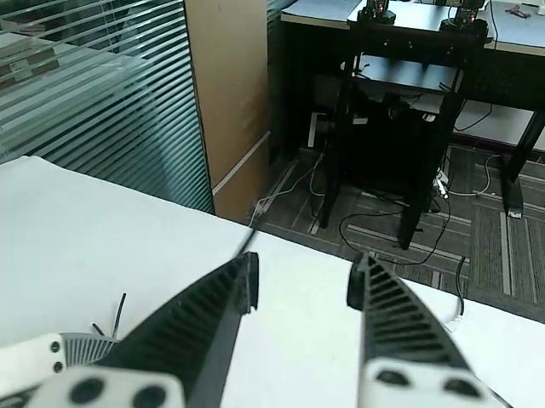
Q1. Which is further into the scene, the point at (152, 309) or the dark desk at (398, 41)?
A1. dark desk at (398, 41)

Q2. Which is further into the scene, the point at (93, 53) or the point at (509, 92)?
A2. point at (509, 92)

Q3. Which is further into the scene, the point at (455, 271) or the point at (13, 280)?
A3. point at (455, 271)

